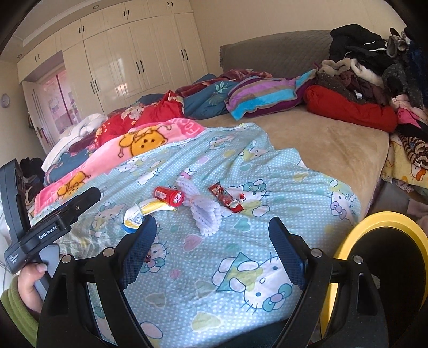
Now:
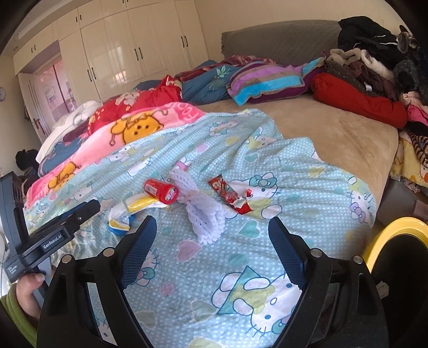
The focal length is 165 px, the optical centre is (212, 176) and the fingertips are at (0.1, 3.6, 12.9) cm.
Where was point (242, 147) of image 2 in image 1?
[237, 159]
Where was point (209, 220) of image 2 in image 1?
[209, 216]
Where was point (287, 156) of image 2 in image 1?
[275, 165]
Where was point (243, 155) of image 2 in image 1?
[238, 166]
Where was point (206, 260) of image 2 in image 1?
[207, 249]
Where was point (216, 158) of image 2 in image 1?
[215, 168]
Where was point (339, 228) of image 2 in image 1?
[319, 223]
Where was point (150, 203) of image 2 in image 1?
[160, 206]
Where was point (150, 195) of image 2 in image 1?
[159, 200]
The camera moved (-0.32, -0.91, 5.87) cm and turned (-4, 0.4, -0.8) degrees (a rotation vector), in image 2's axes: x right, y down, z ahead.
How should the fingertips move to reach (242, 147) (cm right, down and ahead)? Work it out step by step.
In image 1: (237, 159)
Lens distortion: small
With the camera's turn undone = (237, 159) rotated by (4, -0.4, 0.8) degrees = (236, 148)
Disparity in x = 236 − 242 = -6 px, too small to triangulate
Depth by eye ≈ 33.9 cm
Right of the camera = (x − centre x) × depth / focal length = (242 − 212) × 33.9 / 165 = 6.2 cm
Down from the camera = (y − centre y) × depth / focal length = (147 − 176) × 33.9 / 165 = -6.0 cm
From the fingertips = (right, down, depth) − fingertips = (6.2, -6.0, 33.9) − (0.1, 3.6, 12.9) = (6.1, -9.6, 21.0) cm
Would closing now pinch that exact spot? no
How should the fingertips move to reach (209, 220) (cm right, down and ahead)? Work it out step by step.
In image 1: (209, 216)
Lens distortion: small
With the camera's turn undone = (209, 216) rotated by (4, -0.4, 0.8) degrees = (207, 204)
Disparity in y = 204 − 220 = -16 px
Pixels from centre = 204 − 176 = 28 px
Depth = (focal length × move down − pixels from centre × move ahead) / disparity = (165 × (-0.91) − 28 × 5.87) / (-16) = (-150.15 − 164.36) / (-16) = -314.51 / (-16) = 19.7 cm
Right of the camera ≈ -0.4 cm
Down from the camera ≈ 5.5 cm
From the fingertips = (right, down, depth) − fingertips = (-0.4, 5.5, 19.7) − (0.1, 3.6, 12.9) = (-0.5, 1.9, 6.8) cm
Would closing now pinch that exact spot? no
